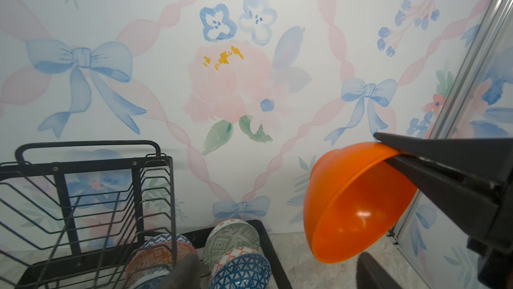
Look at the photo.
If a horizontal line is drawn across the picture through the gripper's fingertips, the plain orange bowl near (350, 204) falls above it.
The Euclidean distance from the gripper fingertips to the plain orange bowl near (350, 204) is 0.143 m.
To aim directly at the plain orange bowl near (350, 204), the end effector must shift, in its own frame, down.
